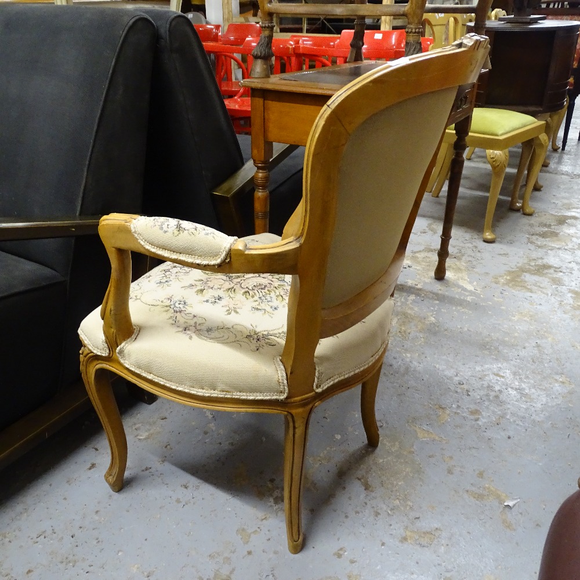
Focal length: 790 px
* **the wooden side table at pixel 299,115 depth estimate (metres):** 2.1
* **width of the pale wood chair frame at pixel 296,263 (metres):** 0.6
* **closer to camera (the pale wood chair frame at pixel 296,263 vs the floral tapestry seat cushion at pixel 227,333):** pale wood chair frame
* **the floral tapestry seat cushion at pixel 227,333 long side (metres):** 0.6
